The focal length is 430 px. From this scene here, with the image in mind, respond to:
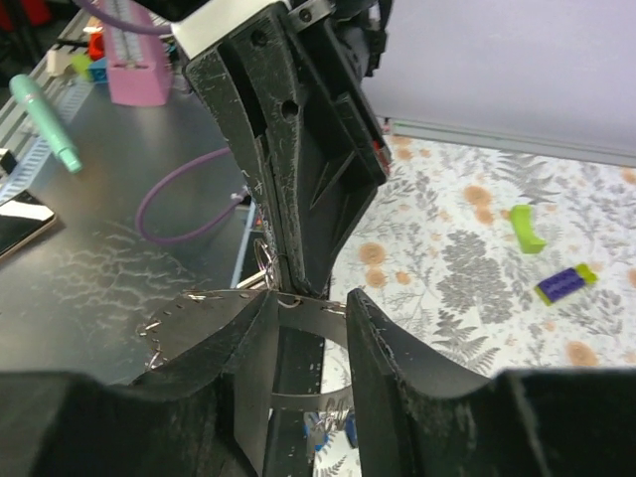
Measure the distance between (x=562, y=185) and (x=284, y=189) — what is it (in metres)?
0.710

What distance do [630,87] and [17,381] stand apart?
97.6 centimetres

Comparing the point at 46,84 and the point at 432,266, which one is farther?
the point at 46,84

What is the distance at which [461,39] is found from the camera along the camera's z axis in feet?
2.384

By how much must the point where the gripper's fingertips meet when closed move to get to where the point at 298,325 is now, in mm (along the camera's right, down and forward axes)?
(-6, 17, 35)

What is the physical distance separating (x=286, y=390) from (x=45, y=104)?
605 millimetres

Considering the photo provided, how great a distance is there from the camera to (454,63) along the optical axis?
76.3 centimetres

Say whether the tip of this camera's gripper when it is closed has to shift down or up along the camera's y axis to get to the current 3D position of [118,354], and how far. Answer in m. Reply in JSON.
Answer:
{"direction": "down", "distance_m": 0.119}

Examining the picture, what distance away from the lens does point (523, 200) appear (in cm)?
71.3

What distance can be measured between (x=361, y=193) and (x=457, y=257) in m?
0.451

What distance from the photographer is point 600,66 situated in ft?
2.419

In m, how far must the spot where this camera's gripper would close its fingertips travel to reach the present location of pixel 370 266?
0.470

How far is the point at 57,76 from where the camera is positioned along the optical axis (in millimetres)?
789

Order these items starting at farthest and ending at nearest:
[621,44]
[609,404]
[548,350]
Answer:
1. [621,44]
2. [548,350]
3. [609,404]

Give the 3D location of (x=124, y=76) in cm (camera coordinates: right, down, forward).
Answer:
(-32.9, -27.7, 72.8)

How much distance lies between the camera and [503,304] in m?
0.596

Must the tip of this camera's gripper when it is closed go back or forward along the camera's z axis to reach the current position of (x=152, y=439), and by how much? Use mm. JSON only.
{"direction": "back", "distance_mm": 106}

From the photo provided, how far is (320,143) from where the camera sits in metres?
0.215

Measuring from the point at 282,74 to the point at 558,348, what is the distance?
55.0 cm

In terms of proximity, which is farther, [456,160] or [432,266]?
[456,160]

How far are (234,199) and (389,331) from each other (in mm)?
580

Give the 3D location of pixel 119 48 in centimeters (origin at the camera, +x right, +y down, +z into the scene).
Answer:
(-32.5, -31.2, 69.9)

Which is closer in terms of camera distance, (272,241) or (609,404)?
(609,404)

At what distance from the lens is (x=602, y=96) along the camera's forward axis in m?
0.785

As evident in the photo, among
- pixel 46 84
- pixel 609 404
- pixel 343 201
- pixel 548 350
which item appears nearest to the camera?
pixel 609 404

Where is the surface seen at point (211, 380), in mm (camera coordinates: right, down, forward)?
(-18, 24, 71)

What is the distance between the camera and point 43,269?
565mm
